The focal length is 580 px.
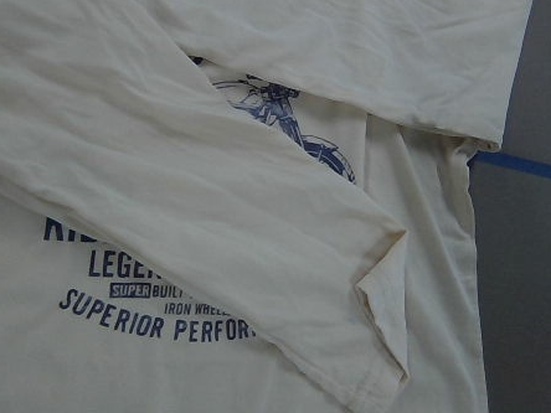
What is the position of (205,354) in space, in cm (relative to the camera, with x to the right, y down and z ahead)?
(-3.5, 7.3, 29.0)

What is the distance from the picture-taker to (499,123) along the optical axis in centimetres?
38.2

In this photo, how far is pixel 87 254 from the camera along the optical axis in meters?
0.272

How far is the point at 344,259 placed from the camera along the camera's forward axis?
0.330 m

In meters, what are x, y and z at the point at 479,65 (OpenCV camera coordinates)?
(0.142, -0.098, 0.399)

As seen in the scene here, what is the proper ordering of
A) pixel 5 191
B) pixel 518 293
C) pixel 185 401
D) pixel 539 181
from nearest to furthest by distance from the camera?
1. pixel 5 191
2. pixel 185 401
3. pixel 518 293
4. pixel 539 181

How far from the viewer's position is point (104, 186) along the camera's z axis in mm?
277

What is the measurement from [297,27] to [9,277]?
0.208 meters

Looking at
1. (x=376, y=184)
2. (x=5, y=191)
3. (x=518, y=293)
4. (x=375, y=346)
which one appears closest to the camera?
(x=5, y=191)

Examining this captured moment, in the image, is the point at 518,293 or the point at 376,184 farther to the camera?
the point at 518,293

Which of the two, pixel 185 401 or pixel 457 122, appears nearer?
pixel 185 401

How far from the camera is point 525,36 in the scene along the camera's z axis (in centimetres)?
43.6

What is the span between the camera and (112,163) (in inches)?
11.05

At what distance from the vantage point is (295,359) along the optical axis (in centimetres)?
30.7

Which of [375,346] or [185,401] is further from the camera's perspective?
[375,346]

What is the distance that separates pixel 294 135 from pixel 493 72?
0.166 m

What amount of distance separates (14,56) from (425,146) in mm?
246

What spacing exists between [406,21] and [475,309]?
19.2cm

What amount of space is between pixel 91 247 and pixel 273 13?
171mm

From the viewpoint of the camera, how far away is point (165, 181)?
29.2cm

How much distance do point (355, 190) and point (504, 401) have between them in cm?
16.9

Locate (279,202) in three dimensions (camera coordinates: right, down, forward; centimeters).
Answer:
(0.2, -0.2, 32.0)

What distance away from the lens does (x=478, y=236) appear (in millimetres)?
385
